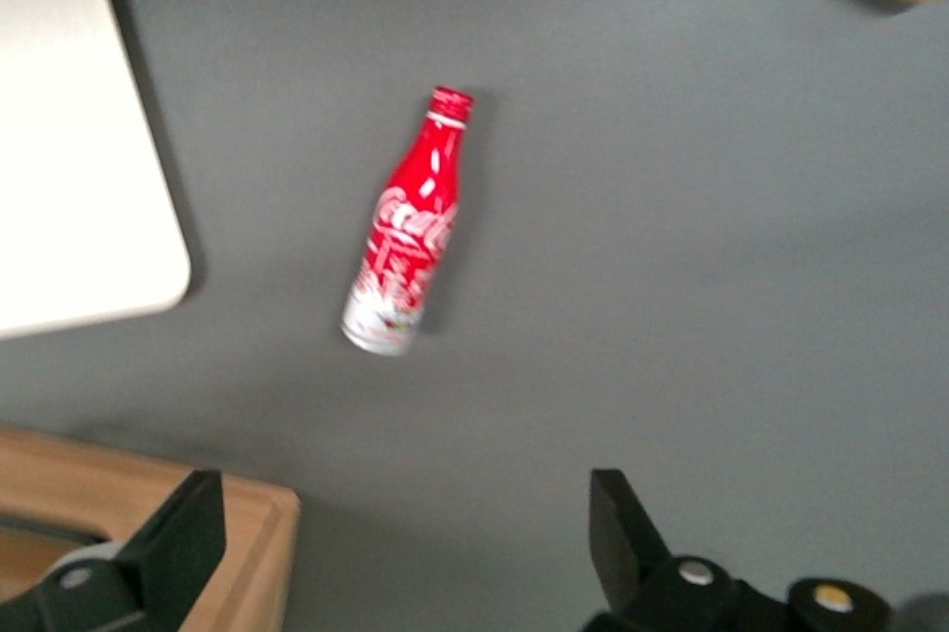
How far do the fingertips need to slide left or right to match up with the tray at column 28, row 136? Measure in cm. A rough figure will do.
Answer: 29 centimeters left.
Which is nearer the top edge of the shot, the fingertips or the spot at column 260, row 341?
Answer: The spot at column 260, row 341.
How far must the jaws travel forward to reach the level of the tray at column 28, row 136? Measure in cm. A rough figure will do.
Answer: 31 centimeters.
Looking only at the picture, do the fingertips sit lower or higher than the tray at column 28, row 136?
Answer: Lower.
